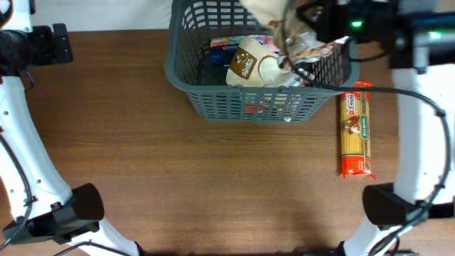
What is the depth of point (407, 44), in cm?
38.9
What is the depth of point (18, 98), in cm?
41.8
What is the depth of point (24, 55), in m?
0.498
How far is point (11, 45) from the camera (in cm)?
43.2
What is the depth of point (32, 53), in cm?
52.7
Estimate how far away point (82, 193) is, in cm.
47.1
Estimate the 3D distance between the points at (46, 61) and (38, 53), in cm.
1.7
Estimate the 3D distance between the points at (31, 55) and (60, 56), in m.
0.062
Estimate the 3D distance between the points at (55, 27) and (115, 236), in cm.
39.6
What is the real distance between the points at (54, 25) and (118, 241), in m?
0.412
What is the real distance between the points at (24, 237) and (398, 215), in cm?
49.2
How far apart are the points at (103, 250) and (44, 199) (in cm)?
20.3
